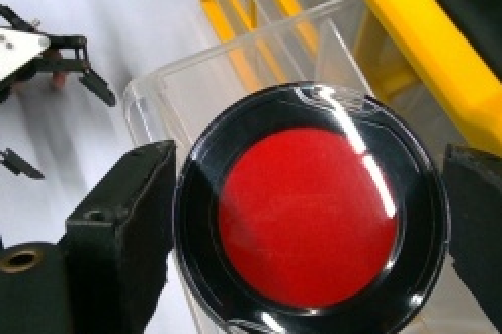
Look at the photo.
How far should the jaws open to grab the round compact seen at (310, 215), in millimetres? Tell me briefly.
Measured across, the round compact seen at (310, 215) comes to 51 millimetres.
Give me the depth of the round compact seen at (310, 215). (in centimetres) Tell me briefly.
The camera is separated from the round compact seen at (310, 215) by 8 centimetres.
